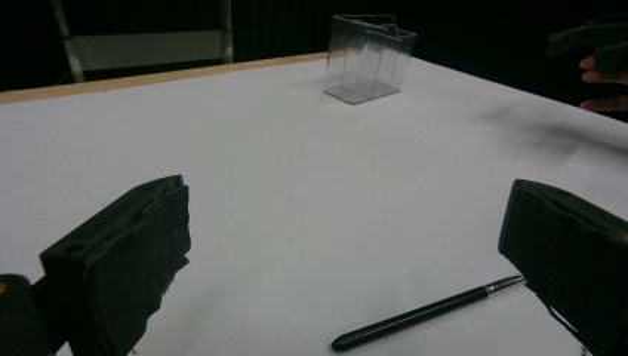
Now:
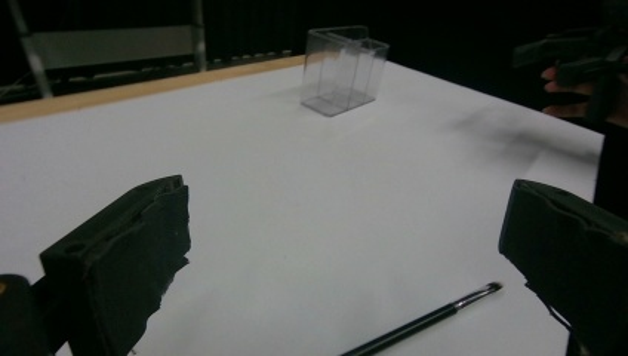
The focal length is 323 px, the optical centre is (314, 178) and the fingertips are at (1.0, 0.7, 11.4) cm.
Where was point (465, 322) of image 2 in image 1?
[497, 308]
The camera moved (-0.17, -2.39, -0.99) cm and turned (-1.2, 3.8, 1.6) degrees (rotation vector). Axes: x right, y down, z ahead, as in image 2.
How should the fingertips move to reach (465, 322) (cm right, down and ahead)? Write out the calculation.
Match in image 1: (497, 308)
Lens distortion: small
Without the rotation = (497, 308) rotated by (1.2, -3.8, -1.6) degrees = (472, 291)
Disparity in y = 291 - 322 = -31 px
Pixels from centre = 291 - 178 = 113 px
Depth = (focal length × move down - pixels from centre × move ahead) / disparity = (323 × (-2.39) - 113 × (-0.99)) / (-31) = (-771.97 - (-111.87)) / (-31) = -660.1 / (-31) = 21.3 cm
Right of the camera ≈ 10.1 cm
Down from the camera ≈ 9.6 cm
Offset = (right, down, depth) - fingertips = (10.1, 9.6, 21.3) - (1.0, 0.7, 11.4) = (9.1, 8.9, 9.9) cm
Would closing now pinch that exact spot? no
